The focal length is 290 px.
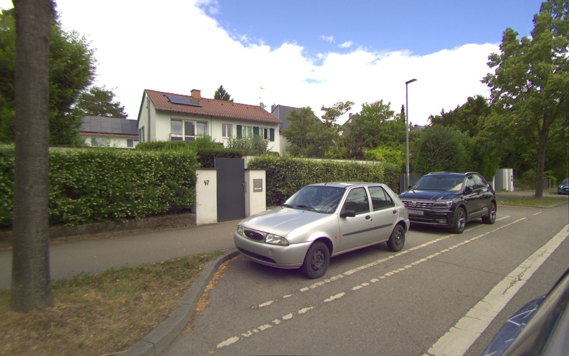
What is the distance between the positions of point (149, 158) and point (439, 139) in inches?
660

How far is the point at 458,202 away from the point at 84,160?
29.2 feet

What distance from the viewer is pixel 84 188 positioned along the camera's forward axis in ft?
19.8

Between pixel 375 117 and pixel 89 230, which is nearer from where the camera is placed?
pixel 89 230

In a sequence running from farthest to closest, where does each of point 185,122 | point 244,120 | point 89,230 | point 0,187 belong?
point 244,120 > point 185,122 > point 89,230 > point 0,187

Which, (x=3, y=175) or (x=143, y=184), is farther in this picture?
(x=143, y=184)

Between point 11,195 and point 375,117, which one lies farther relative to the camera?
point 375,117

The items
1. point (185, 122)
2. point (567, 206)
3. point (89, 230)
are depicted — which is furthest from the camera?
point (185, 122)

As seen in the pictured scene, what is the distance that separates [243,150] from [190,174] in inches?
126

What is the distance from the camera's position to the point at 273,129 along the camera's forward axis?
90.9 ft

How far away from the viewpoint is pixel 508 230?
321 inches

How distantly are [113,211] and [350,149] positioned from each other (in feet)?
46.9

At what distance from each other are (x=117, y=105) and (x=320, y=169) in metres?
60.7

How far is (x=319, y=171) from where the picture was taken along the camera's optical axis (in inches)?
419

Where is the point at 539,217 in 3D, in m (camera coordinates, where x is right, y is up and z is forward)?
(9.54, -1.52, 10.86)

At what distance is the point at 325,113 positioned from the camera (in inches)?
596

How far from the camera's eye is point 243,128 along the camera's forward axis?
26.2 m

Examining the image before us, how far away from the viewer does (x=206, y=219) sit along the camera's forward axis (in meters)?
7.91

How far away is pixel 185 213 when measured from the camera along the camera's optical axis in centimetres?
760

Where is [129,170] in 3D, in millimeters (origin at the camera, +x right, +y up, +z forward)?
(-3405, 92, 6606)

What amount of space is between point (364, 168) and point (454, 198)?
4561mm

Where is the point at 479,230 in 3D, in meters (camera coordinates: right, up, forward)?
(5.55, -1.49, 8.23)

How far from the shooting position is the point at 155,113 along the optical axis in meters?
21.8
